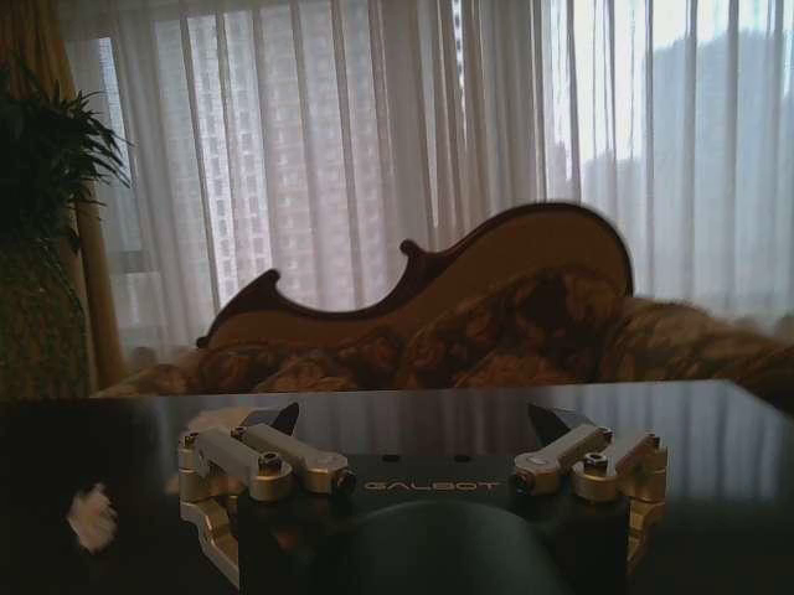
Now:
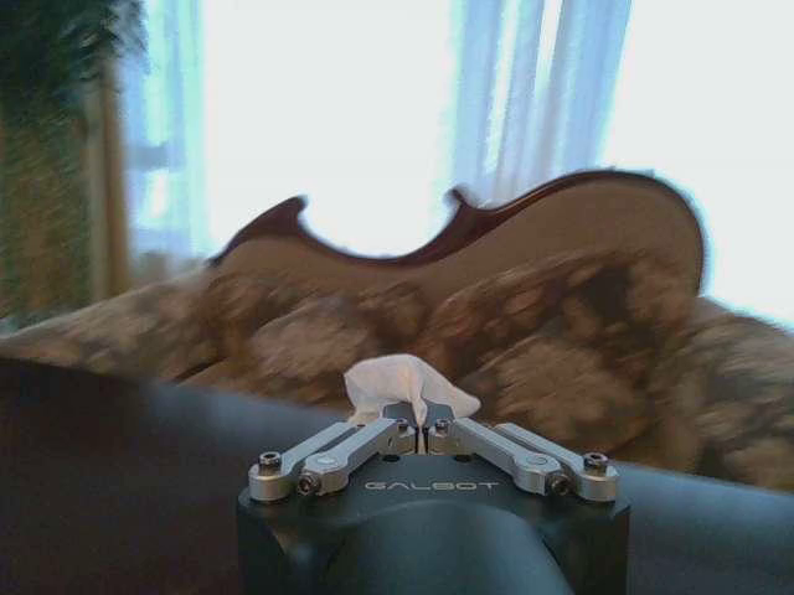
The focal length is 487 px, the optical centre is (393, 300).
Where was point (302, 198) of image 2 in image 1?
[275, 271]
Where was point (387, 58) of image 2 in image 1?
[332, 144]
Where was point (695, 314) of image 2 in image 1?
[624, 308]
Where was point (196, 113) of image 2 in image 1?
[170, 215]
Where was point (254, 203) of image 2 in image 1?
[232, 287]
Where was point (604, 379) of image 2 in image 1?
[558, 375]
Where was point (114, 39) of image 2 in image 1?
[95, 161]
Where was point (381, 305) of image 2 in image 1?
[358, 350]
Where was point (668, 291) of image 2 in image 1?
[597, 293]
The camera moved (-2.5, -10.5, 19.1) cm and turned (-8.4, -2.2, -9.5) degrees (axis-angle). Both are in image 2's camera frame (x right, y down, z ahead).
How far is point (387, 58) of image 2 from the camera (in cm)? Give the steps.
Same point in image 1: (332, 144)
Lens distortion: small
Corrected for the turn = (332, 144) rotated by (8.4, 2.2, 9.5) degrees = (382, 55)
Disparity in x = 382 − 387 = -5 px, too small to triangulate
Estimated depth ≈ 208.3 cm
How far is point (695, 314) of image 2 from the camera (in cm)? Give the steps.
Same point in image 1: (624, 308)
Lens distortion: small
Corrected for the turn = (624, 308) rotated by (8.4, 2.2, 9.5) degrees = (649, 277)
Disparity in x = 649 − 695 = -46 px
Pixels from centre = 649 − 393 = 256 px
Depth = (focal length × move right − pixels from centre × move ahead) ÷ disparity = (487 × (-2.5) − 256 × 19.1) ÷ (-46) = (-1217.5 − 4889.6) ÷ (-46) = -6107.1 ÷ (-46) = 132.8 cm
